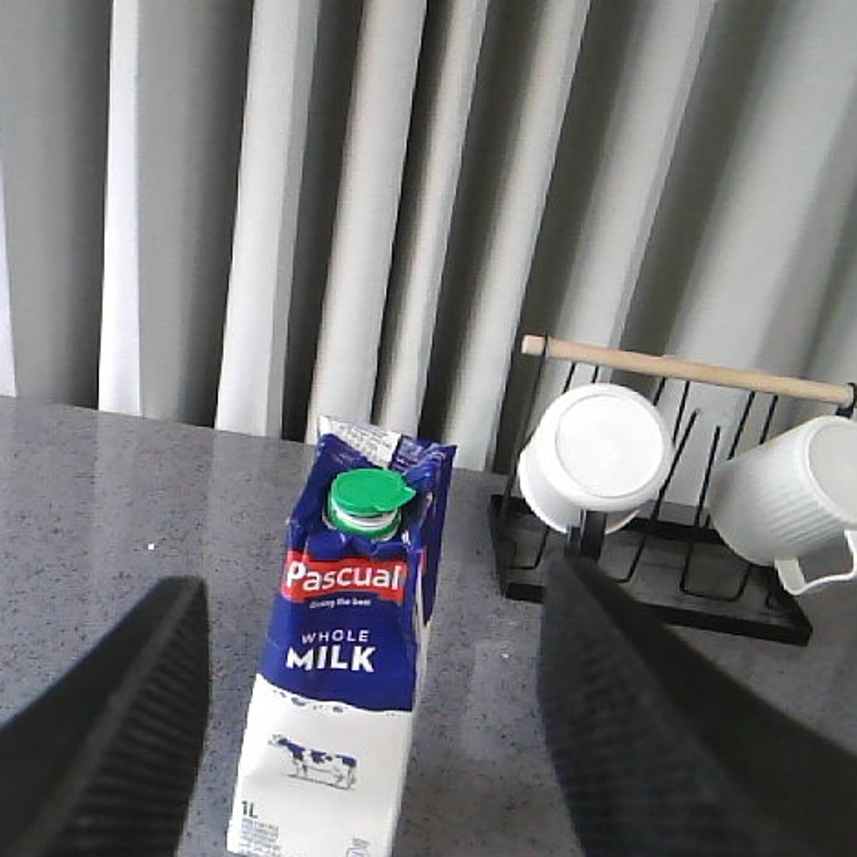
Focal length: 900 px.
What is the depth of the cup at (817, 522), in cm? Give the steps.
Real size: about 10.0 cm
Endpoints: (775, 437), (846, 580)
Size in the image = sqrt((846 - 775)^2 + (580 - 437)^2) = 160 px
Depth = focal length * real size / size in the image = 900 * 10.0 / 160 = 56.2 cm
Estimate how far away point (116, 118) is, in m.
0.71
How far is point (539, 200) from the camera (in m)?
0.72
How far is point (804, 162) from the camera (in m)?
0.70
